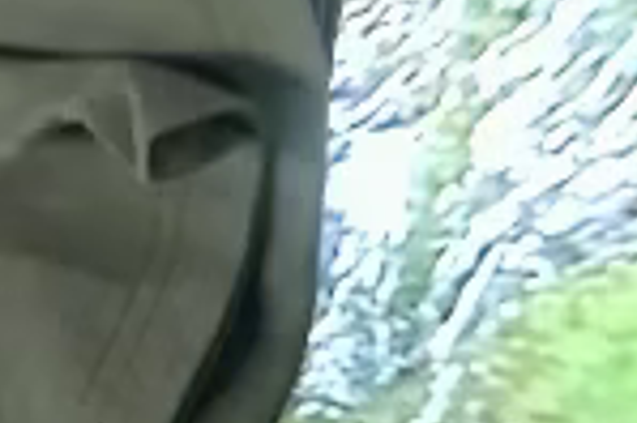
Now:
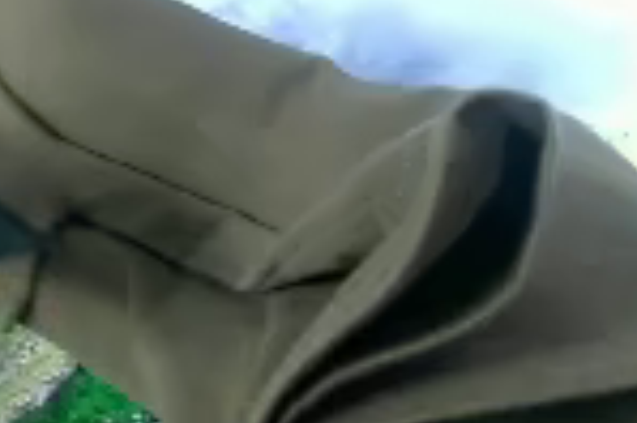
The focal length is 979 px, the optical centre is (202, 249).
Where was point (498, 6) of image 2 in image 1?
out of view
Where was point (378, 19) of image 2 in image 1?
out of view
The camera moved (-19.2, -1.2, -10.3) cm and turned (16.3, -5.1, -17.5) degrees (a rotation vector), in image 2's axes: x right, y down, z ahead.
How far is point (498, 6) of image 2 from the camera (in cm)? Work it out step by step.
Match in image 1: out of view, so can't triangulate
Depth: about 41.5 cm
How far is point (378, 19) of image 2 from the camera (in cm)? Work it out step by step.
Match in image 1: out of view, so can't triangulate
Depth: about 44.2 cm
